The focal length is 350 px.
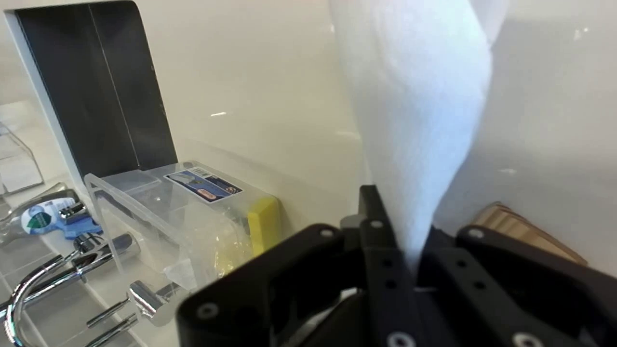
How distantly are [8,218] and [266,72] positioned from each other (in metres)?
0.950

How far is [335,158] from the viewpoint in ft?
0.949

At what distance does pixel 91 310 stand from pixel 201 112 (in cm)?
54.7

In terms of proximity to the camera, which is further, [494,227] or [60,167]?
[60,167]

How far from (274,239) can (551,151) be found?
0.255 metres

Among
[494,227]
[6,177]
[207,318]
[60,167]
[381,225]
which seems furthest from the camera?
[6,177]

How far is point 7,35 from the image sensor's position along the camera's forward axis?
0.732 meters

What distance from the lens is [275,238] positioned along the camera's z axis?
0.369 metres

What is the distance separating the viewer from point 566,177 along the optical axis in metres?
0.188

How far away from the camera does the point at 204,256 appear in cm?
28.0

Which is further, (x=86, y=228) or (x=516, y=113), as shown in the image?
(x=86, y=228)

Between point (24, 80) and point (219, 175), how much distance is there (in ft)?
2.283

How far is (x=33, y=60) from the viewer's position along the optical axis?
755mm

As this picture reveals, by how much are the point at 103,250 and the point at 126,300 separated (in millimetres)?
127

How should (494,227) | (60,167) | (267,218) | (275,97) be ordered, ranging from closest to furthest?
(494,227)
(275,97)
(267,218)
(60,167)

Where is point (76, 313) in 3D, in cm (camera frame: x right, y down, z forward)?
(-45.5, 26.9, 69.0)

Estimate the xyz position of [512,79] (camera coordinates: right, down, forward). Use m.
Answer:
(0.106, -0.051, 0.187)

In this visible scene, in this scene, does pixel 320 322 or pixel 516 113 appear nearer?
pixel 320 322

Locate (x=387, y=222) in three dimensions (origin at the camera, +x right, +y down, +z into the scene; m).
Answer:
(0.029, 0.018, 0.132)

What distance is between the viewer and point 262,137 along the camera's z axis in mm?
340

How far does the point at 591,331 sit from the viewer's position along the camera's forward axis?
0.295 feet

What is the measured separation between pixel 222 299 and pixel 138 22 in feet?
1.330

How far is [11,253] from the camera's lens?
874mm
